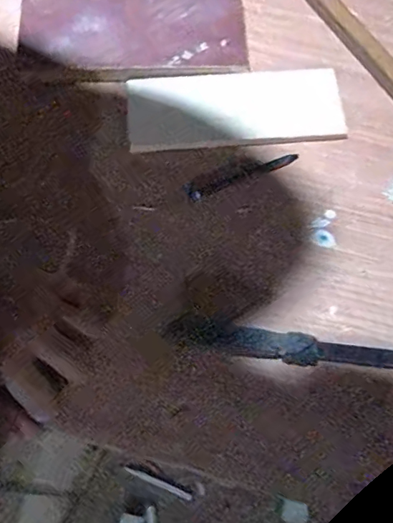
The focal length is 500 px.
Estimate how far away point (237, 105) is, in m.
0.442
